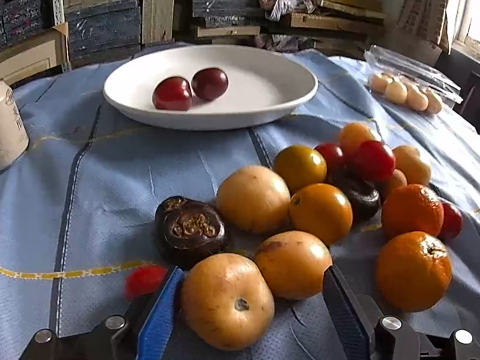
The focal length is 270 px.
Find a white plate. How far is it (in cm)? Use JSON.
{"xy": [269, 85], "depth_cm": 34.0}
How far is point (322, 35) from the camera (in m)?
1.322
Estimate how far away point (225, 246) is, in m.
0.150
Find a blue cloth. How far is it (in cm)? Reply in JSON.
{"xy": [46, 250], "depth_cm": 14.0}
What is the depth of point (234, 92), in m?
0.312
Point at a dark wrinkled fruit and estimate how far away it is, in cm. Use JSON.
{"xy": [189, 229], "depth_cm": 14.3}
